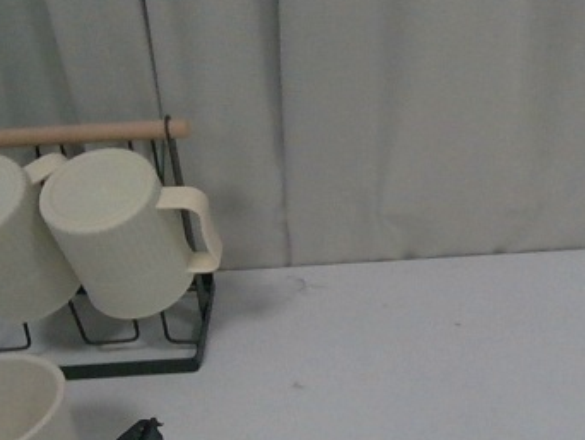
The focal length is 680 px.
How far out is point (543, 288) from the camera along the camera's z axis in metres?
0.596

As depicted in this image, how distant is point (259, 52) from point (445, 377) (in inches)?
11.31

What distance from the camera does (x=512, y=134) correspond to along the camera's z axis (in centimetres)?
57.8

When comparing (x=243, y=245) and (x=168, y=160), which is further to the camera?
(x=243, y=245)

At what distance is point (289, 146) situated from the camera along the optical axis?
580 millimetres

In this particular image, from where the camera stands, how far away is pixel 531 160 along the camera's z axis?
0.592 m

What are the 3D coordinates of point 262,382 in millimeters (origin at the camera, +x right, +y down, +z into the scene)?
(-22, 123, 511)

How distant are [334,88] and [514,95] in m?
0.150

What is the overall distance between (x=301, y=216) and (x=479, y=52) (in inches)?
8.21

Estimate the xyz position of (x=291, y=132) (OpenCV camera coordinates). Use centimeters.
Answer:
(0.0, -7.1, 57.3)

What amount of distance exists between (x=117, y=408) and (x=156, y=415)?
0.031 meters

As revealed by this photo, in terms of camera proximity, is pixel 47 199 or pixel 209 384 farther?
pixel 209 384

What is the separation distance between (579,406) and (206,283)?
328mm

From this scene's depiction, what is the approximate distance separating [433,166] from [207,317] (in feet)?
0.765

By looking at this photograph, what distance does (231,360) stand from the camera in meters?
0.538

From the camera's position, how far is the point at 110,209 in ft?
1.446

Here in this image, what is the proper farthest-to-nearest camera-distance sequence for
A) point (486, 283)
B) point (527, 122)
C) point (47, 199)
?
point (486, 283) > point (527, 122) > point (47, 199)

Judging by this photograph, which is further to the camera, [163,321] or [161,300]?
[163,321]

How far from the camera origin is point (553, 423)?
447 millimetres

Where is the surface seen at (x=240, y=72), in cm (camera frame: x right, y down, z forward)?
(-4.0, -11.4, 54.8)

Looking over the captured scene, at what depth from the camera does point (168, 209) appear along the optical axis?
460 mm

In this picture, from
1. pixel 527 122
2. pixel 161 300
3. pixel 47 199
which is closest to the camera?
pixel 47 199

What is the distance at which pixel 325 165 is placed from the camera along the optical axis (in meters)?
0.590
